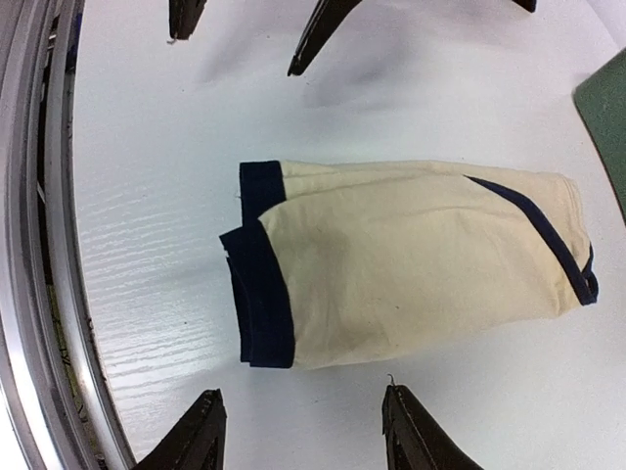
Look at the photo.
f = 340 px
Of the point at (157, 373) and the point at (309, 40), the point at (157, 373) is lower.
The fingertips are 33 millimeters off the work surface.
